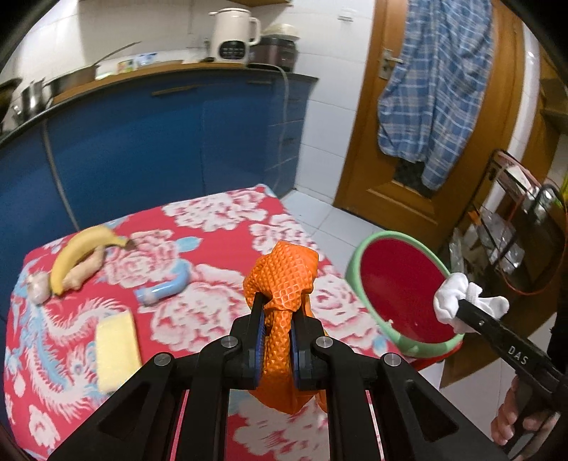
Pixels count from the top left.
Query: I'd like the distance from the camera to the red flowered tablecloth @ (220, 220). A rough figure will do. Reply in plain English.
Result: About 14 inches.
Query: How far is the crumpled orange bag from me, looking through this camera? A rough figure will do. Reply in plain English.
Result: 4 inches from the camera.
Query: Estimate the distance between the camera and point (113, 110). A rough figure will do. Reply in plain English.
Result: Estimated at 13 inches.
Query: Depth-wise, point (322, 115) or the pale sponge: which comes first? Reply in plain English.
Result: The pale sponge.
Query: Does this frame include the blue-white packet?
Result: no
